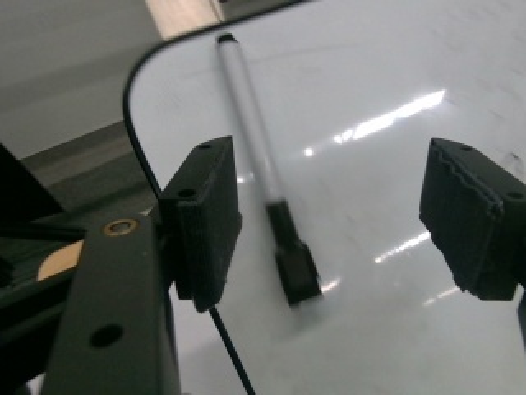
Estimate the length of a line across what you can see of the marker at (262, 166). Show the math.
True size: about 12.4 cm
Opposite edges: (219, 37), (306, 298)
Size in pixels = sqrt((306 - 219)^2 + (298 - 37)^2) = 275 px
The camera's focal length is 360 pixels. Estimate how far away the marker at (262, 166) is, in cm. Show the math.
Distance from the camera = focal length * true size / size in pixels = 360 * 12.4 / 275 = 16.2 cm
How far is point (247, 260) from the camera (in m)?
0.158
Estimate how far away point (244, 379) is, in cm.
15.7
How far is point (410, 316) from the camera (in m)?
0.171
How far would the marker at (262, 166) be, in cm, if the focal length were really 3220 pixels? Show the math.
Distance from the camera = focal length * true size / size in pixels = 3220 * 12.4 / 275 = 145.2 cm
